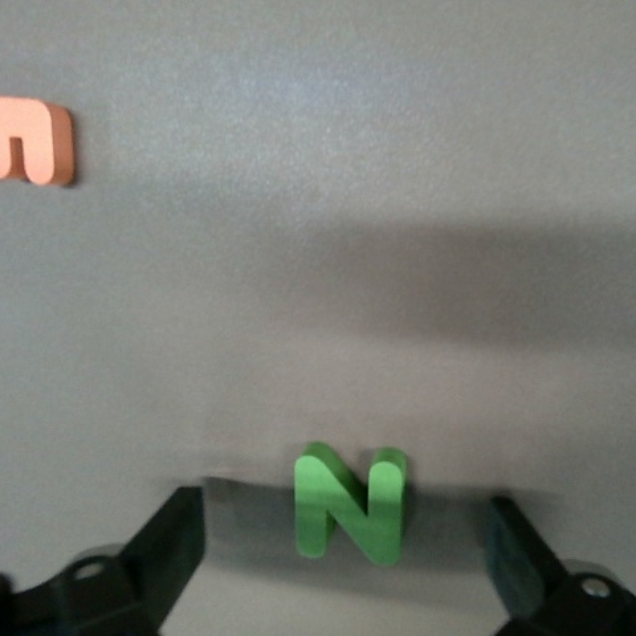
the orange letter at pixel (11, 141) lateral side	left
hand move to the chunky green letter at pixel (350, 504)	right: 3mm, then up: 15mm, then back: 24mm
